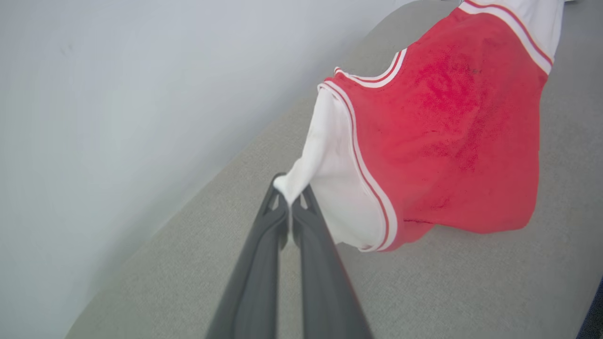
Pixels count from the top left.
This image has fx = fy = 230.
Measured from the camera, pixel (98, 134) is 15.4 in away.
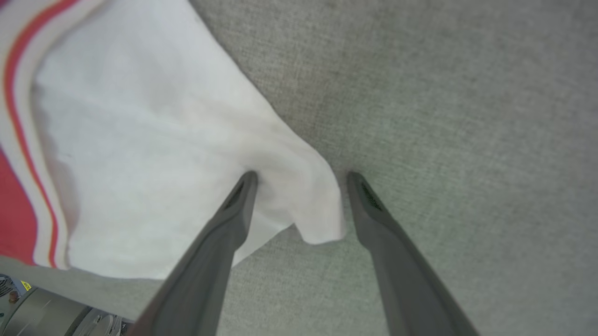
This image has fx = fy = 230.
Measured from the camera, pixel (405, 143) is 3.7 in away.
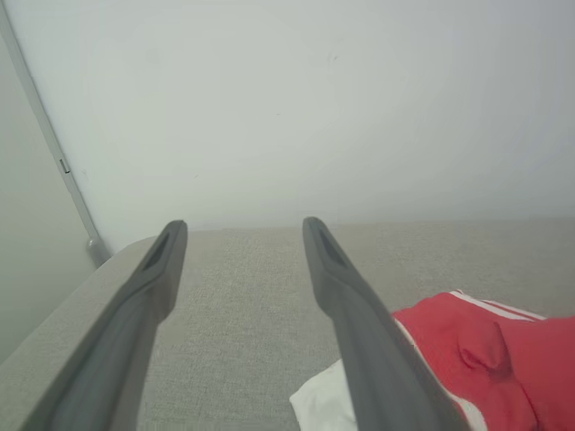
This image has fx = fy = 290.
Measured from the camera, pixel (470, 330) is 10.5 in away.
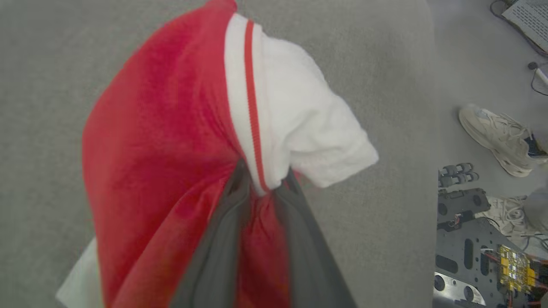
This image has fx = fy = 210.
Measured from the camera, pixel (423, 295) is 6.8 in away.
